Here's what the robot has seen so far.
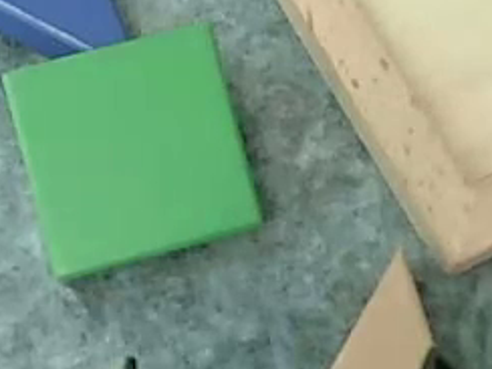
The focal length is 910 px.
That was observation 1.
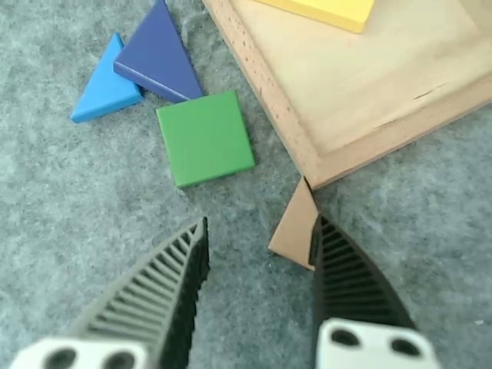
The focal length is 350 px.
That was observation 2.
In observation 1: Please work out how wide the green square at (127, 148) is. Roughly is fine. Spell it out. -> three centimetres
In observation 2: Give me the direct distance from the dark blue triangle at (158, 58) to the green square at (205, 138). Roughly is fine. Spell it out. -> four centimetres
